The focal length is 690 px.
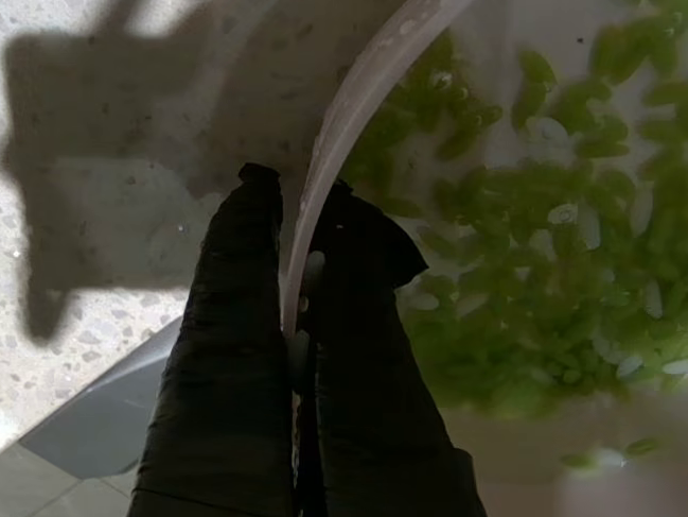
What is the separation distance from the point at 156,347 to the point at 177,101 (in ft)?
0.188

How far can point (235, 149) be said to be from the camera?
0.133m

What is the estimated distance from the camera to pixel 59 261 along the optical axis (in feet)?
0.453

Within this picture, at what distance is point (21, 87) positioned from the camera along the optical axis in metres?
0.118

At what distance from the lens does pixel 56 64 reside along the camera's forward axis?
117 millimetres

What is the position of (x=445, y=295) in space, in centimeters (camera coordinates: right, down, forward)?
(2.2, 0.8, 16.0)

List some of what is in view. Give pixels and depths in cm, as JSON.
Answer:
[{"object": "green grains", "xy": [648, 184], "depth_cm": 15.9}]

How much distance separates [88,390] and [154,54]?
0.081 metres

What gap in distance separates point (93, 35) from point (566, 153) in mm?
97

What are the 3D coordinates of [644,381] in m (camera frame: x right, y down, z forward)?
(0.069, 0.029, 0.178)

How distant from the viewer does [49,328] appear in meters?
0.147

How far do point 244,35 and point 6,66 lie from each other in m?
0.043

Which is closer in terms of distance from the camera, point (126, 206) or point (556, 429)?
point (126, 206)

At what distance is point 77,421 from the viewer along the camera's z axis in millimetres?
160

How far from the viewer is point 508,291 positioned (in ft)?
0.536

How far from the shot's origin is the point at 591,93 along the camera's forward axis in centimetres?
14.7

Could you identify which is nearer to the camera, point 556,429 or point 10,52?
point 10,52
